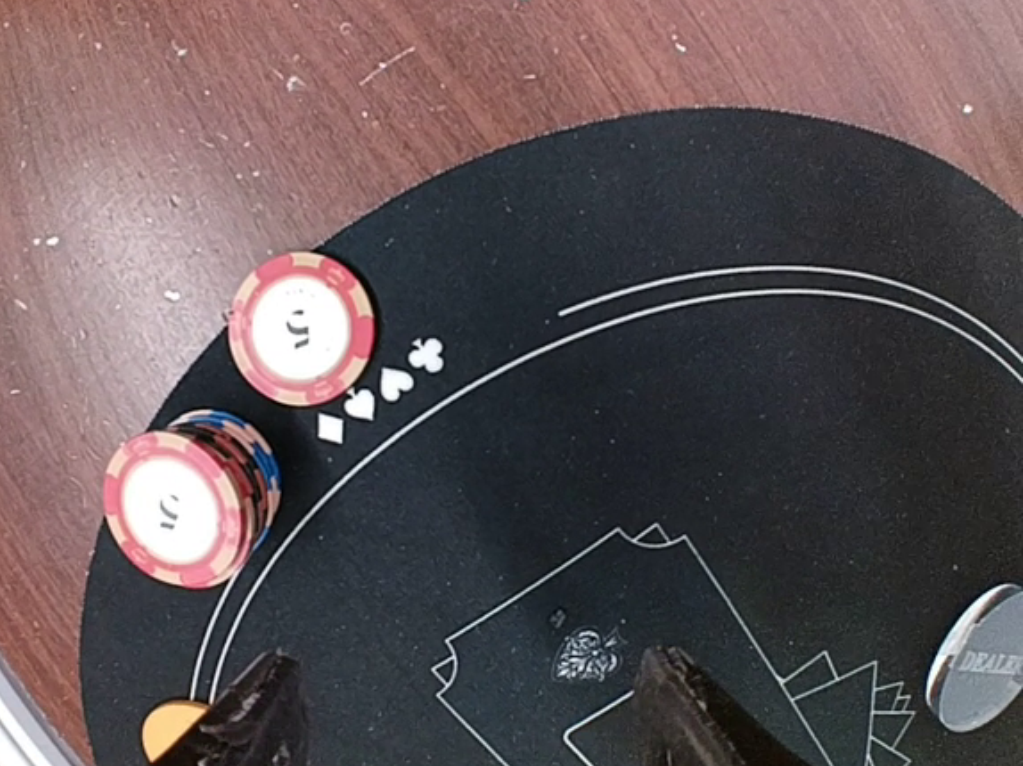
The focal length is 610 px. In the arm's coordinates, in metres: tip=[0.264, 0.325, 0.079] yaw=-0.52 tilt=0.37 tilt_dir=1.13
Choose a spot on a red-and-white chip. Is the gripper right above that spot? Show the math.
Red-and-white chip: at (300, 330)
Going straight down, the gripper lands at: (475, 553)
Offset right in the image ≈ -0.044 m
Offset up in the image ≈ 0.060 m
Image right, in the arm's axes = (cos(yaw), sin(yaw)) = (cos(-0.52), sin(-0.52)) = (0.868, -0.497)
Image up, in the arm's axes = (-sin(yaw), cos(yaw)) = (0.497, 0.868)
Move = offset right * image right + offset up * image up = -0.044 * (0.868, -0.497) + 0.060 * (0.497, 0.868) = (-0.008, 0.074) m
Target = tip + move = (0.264, 0.325) + (-0.008, 0.074) = (0.256, 0.399) m
Distance to move = sqrt((-0.008)^2 + 0.074^2) = 0.074 m
Lined up (within 0.02 m)? 0.074 >= 0.02, so no
